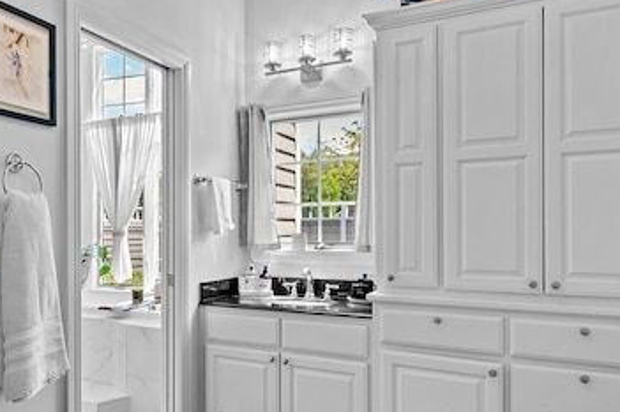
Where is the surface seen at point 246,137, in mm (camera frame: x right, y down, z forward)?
(-430, -447, 3598)

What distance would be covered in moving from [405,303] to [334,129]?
4.57 feet

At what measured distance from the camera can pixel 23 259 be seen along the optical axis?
70.5 inches

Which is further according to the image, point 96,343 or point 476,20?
point 96,343

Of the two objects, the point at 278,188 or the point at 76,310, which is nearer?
the point at 76,310

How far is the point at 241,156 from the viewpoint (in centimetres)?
360

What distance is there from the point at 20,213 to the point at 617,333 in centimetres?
232

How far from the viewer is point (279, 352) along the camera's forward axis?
9.63 feet

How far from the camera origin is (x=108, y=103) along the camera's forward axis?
13.7 ft

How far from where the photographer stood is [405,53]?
2743mm

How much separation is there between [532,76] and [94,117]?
10.1 ft

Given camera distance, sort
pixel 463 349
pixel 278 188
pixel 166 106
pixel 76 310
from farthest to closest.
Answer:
pixel 278 188
pixel 166 106
pixel 463 349
pixel 76 310

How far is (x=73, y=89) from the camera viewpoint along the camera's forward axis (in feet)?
7.14

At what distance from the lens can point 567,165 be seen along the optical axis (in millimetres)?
2469

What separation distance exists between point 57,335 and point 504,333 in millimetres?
1866

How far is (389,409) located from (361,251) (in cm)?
104

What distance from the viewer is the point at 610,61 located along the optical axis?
2.45m

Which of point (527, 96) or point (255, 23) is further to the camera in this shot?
point (255, 23)

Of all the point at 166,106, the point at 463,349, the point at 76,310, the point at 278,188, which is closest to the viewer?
the point at 76,310

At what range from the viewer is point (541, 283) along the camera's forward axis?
248 centimetres

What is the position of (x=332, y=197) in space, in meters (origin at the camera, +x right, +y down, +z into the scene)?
(0.13, -0.05, 3.61)

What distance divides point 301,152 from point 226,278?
38.3 inches

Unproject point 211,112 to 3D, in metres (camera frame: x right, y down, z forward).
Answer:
(-0.61, -0.57, 3.32)
